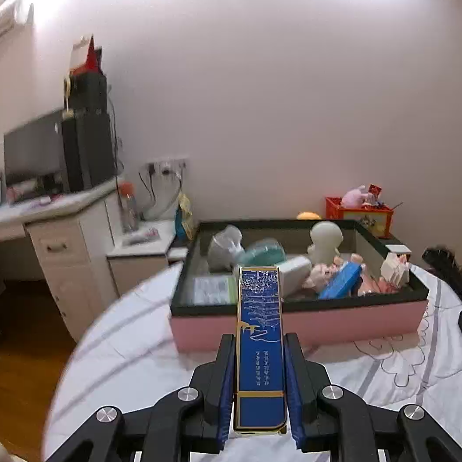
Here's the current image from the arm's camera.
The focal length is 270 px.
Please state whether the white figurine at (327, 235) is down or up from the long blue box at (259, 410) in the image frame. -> up
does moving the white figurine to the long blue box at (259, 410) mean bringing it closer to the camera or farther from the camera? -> closer
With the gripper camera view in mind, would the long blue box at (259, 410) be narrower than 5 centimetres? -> yes
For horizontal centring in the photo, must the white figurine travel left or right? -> left
